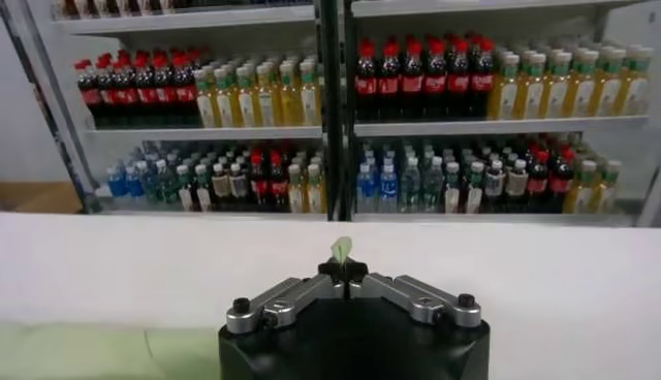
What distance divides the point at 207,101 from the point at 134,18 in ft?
1.05

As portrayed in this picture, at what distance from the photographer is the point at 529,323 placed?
307 mm

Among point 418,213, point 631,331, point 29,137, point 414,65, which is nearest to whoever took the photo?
point 631,331

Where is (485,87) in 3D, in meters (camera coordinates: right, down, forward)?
(0.465, -0.328, 1.047)

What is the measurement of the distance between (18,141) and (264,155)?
183.0 cm

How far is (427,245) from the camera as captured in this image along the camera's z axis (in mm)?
415

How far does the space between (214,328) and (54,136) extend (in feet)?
4.11

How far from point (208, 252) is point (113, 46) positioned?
1.55m

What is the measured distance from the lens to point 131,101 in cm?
118.9

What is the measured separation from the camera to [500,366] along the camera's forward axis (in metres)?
0.27

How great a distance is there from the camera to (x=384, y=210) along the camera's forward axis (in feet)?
4.05

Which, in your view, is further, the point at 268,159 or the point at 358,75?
the point at 268,159

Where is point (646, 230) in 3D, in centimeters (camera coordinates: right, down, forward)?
(38.4, 4.5, 41.9)

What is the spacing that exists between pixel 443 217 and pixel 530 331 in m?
0.92

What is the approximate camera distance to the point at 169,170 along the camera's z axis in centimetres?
129.1

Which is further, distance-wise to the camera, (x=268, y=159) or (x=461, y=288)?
(x=268, y=159)

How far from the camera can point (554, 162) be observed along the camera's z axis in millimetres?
1119

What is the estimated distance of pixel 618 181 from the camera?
1121 mm

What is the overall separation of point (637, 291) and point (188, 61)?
50.08 inches

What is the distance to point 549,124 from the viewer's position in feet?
3.41

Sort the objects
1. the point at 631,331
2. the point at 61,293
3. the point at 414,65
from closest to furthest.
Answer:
the point at 631,331
the point at 61,293
the point at 414,65

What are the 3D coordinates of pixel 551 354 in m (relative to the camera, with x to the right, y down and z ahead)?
(0.178, 0.132, 0.278)
